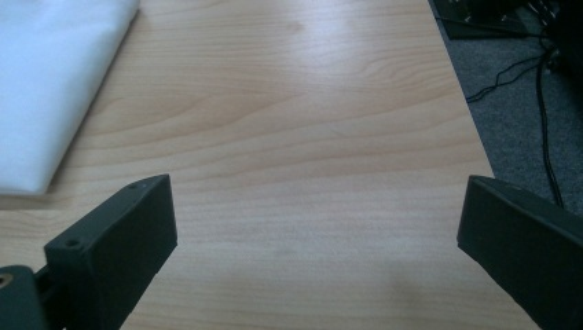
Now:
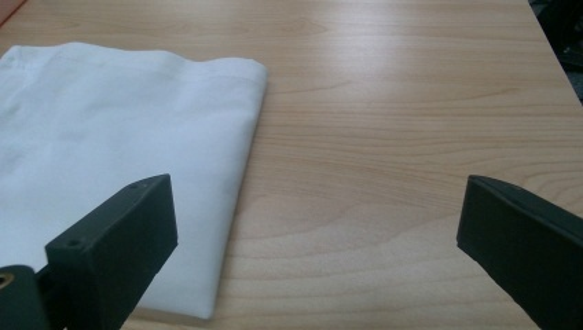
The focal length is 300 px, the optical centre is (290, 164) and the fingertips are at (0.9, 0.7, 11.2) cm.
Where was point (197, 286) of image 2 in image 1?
[24, 164]
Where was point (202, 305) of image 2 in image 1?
[29, 180]
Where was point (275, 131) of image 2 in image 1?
[142, 46]
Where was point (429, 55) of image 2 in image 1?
out of view
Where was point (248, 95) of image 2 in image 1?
[111, 11]
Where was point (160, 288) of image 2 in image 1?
out of view
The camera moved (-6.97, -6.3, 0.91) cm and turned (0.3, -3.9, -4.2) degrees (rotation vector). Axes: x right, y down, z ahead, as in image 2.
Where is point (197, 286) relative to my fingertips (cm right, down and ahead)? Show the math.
Match in image 1: (24, 164)
Lens distortion: small
With the camera's turn undone = (24, 164) rotated by (-0.3, 3.9, 4.2) degrees = (59, 148)
Parallax in x = 59 − 197 = -138 px
Pixels from centre = 59 − 290 = -231 px
Depth = (focal length × move right − pixels from centre × move ahead) / parallax = (300 × (-6.97) − (-231) × 0.91) / (-138) = (-2091 − (-210.21)) / (-138) = -1880.79 / (-138) = 13.6 cm
Right of the camera = (x − centre x) × depth / focal length = (197 − 290) × 13.6 / 300 = -4.2 cm
Down from the camera = (y − centre y) × depth / focal length = (286 − 164) × 13.6 / 300 = 5.5 cm
Offset = (right, down, depth) − fingertips = (-4.2, 5.5, 13.6) − (0.9, 0.7, 11.2) = (-5.1, 4.8, 2.4) cm
Is that point where the fingertips would close? no
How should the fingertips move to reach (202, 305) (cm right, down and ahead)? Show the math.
Match in image 1: (29, 180)
Lens distortion: small
With the camera's turn undone = (29, 180) rotated by (-0.3, 3.9, 4.2) degrees = (62, 163)
Parallax in y = 163 − 305 = -142 px
Pixels from centre = 163 − 164 = -1 px
Depth = (focal length × move down − pixels from centre × move ahead) / parallax = (300 × (-6.3) − (-1) × 0.91) / (-142) = (-1890 − (-0.91)) / (-142) = -1889.09 / (-142) = 13.3 cm
Right of the camera = (x − centre x) × depth / focal length = (202 − 290) × 13.3 / 300 = -3.9 cm
Down from the camera = (y − centre y) × depth / focal length = (305 − 164) × 13.3 / 300 = 6.3 cm
Offset = (right, down, depth) − fingertips = (-3.9, 6.3, 13.3) − (0.9, 0.7, 11.2) = (-4.8, 5.6, 2.1) cm
Is that point where the fingertips would close? no
